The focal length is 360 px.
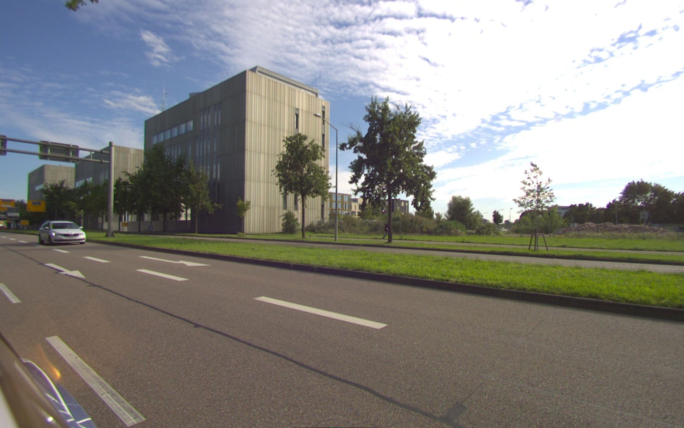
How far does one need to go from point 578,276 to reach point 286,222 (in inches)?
1800

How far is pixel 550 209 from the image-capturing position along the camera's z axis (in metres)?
20.0

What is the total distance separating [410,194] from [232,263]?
1582cm

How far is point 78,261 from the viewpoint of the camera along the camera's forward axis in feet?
44.7

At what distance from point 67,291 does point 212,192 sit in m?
51.9

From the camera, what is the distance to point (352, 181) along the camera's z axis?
29.5m

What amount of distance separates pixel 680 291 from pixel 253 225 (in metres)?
49.9

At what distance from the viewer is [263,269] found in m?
10.9

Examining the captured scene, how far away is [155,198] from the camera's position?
49488mm

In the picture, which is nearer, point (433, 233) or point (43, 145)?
point (43, 145)

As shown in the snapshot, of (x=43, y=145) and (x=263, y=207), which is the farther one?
(x=263, y=207)

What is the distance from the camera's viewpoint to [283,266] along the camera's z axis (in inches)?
426

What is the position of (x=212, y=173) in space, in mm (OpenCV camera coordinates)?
(-20150, -6143, 57593)

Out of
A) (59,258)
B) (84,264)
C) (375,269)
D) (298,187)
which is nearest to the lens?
(375,269)

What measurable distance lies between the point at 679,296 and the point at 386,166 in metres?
18.9

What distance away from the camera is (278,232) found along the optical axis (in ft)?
183

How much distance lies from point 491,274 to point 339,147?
835 inches

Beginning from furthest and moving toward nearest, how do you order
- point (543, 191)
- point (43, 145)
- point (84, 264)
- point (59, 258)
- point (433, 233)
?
point (433, 233) → point (43, 145) → point (543, 191) → point (59, 258) → point (84, 264)

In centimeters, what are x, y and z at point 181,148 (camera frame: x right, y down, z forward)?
(-2856, -1153, 6529)

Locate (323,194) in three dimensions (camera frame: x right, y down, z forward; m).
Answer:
(-1.17, -1.60, 31.54)

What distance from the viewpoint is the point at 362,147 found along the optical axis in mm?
26771

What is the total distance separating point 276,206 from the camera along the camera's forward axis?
55664 millimetres

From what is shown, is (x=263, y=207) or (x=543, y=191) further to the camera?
(x=263, y=207)
